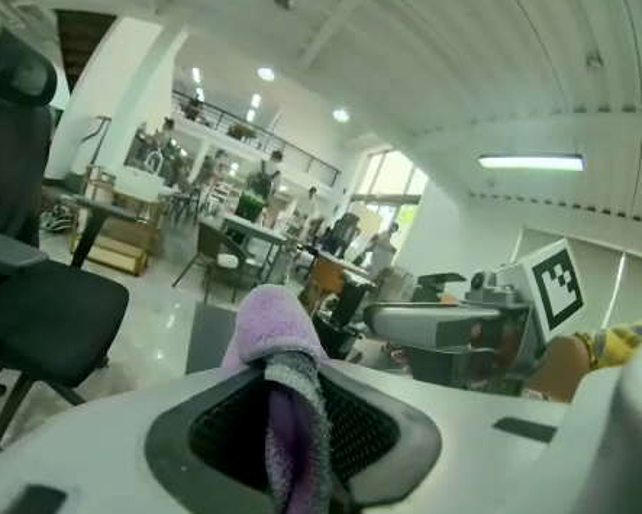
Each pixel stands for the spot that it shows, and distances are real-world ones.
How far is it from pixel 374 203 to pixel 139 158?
17.948 ft

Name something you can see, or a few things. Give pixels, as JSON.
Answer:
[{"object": "purple cloth", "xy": [284, 367]}]

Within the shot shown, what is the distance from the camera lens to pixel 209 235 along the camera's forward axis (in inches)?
63.71

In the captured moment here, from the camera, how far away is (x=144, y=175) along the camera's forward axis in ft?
4.358

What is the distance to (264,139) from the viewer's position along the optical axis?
16.166ft

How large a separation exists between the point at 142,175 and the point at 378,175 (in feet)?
18.864

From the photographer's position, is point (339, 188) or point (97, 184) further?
point (339, 188)

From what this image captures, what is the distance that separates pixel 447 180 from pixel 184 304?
4.397 meters

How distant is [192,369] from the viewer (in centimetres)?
16.9

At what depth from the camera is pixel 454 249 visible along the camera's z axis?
163.53 inches

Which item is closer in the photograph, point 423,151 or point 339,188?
point 423,151

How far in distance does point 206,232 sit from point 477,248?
4.415 meters

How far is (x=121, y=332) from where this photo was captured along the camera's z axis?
0.913m

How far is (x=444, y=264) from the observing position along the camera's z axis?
4.238 metres

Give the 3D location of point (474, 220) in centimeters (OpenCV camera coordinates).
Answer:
(300.4, -68.1, 393.9)

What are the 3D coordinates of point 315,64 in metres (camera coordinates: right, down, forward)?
(0.019, -2.386, 2.212)

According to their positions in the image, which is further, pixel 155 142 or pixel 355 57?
pixel 155 142

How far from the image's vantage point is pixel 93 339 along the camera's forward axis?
1.256ft
